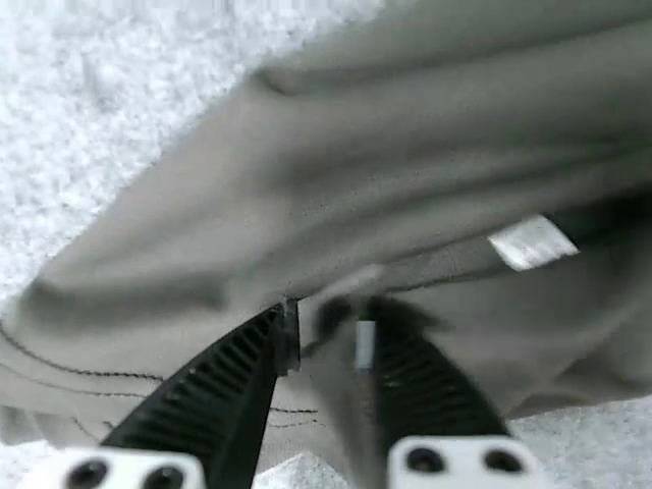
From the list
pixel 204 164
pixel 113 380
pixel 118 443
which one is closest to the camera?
pixel 118 443

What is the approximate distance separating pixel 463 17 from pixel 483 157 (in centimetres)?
3.2

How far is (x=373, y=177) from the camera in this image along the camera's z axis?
0.117 meters

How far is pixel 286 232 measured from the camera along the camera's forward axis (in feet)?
0.405

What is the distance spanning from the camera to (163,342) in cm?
13.9

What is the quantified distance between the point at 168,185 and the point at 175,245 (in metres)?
0.016

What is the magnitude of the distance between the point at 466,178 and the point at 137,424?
0.297 ft

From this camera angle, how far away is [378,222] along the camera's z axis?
122mm

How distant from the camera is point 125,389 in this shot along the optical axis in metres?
0.147

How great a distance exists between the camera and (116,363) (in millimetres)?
143

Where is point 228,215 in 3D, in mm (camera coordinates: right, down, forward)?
(-22, -6, 121)

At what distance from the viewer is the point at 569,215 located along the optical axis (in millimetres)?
118

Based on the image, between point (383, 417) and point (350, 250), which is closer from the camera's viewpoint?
point (383, 417)

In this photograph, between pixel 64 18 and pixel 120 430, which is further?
pixel 64 18

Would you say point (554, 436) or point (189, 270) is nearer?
point (189, 270)

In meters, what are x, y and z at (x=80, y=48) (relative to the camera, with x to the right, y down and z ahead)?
(-0.059, -0.048, 0.118)

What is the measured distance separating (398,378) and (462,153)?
0.183ft

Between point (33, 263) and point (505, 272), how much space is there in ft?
0.462

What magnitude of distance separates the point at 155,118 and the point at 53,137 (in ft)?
0.098

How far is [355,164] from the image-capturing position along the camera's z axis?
0.115 meters

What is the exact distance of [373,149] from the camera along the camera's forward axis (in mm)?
113

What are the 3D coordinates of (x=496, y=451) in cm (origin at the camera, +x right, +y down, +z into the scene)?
(3.0, 3.4, 7.5)

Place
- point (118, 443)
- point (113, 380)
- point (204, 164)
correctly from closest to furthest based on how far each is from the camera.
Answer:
point (118, 443) → point (204, 164) → point (113, 380)
